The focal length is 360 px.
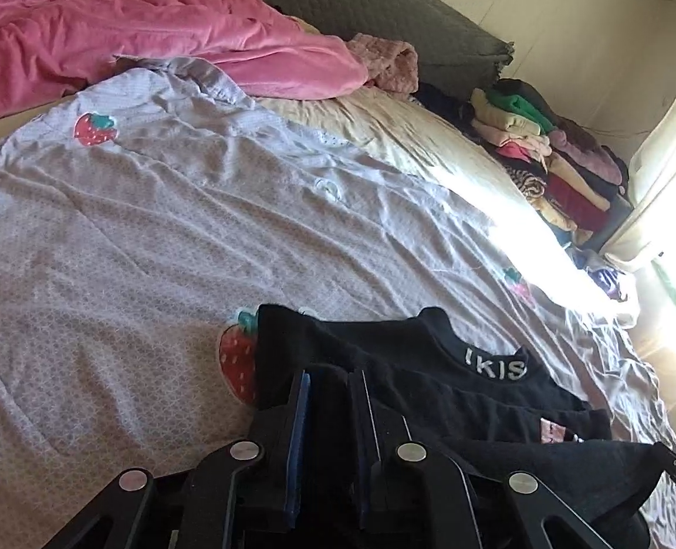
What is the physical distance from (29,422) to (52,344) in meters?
0.046

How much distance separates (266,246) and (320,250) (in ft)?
0.162

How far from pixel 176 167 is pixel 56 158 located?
12.3cm

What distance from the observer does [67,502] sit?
9.9cm

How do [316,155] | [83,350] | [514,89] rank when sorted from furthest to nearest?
[514,89], [316,155], [83,350]

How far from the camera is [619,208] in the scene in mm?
1592

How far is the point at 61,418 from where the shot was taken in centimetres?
12.4

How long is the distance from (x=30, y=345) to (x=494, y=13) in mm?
2511

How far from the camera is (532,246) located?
71.6 cm

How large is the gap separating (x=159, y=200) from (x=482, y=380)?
30.6cm

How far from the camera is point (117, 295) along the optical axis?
0.613ft

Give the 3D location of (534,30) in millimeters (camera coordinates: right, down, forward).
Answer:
(1272, -1598, 1691)

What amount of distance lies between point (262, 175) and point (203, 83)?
283mm

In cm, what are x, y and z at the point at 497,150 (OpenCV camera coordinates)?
(76.9, -60.8, 156.3)

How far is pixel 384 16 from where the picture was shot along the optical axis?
59.31 inches

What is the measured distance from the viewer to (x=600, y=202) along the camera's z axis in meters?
1.593

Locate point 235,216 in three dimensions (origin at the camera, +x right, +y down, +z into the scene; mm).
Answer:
(-87, -50, 297)

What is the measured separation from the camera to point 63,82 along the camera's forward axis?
347 millimetres

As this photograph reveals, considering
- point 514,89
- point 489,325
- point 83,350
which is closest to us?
point 83,350

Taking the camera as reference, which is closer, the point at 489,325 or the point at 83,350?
the point at 83,350

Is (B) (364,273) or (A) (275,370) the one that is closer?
(A) (275,370)

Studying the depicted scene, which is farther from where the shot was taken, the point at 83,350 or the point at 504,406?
the point at 504,406

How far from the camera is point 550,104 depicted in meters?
2.015
